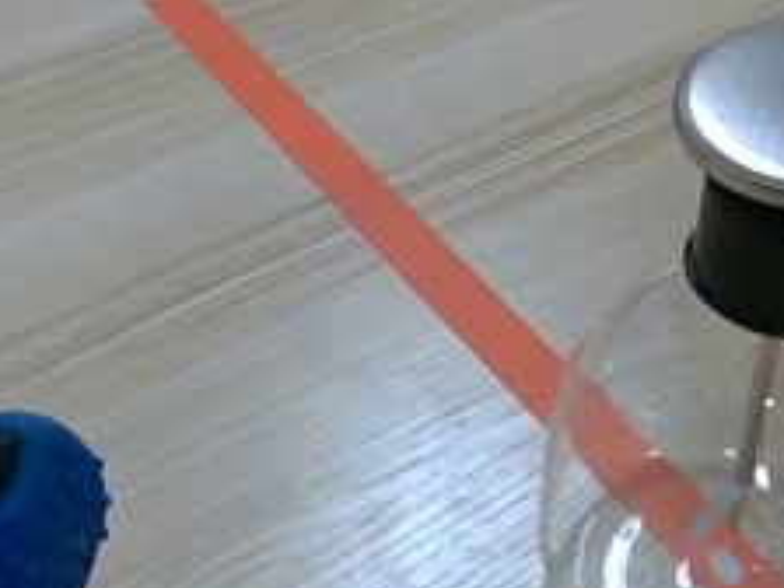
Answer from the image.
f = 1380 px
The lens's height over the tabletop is 30 centimeters.
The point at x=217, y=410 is 0 centimeters above the tabletop.
